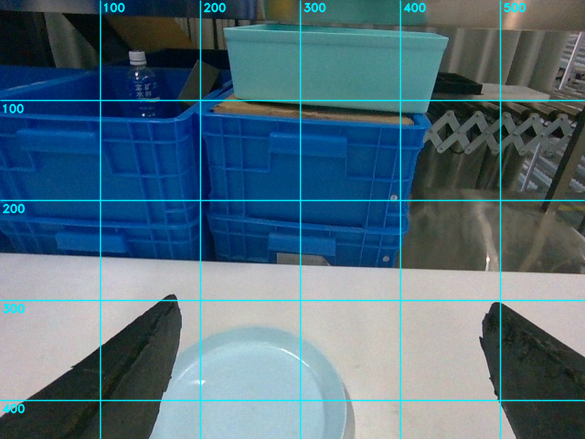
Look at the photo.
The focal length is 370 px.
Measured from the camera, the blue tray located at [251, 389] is 36.4cm away.
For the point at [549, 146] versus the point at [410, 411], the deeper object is the point at [549, 146].
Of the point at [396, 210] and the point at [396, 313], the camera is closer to the point at [396, 313].
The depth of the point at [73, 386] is 6.7cm.
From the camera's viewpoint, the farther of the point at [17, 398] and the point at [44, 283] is the point at [44, 283].
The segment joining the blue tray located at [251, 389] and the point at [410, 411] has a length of 15.5cm.
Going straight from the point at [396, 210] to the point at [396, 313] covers 15.5cm.
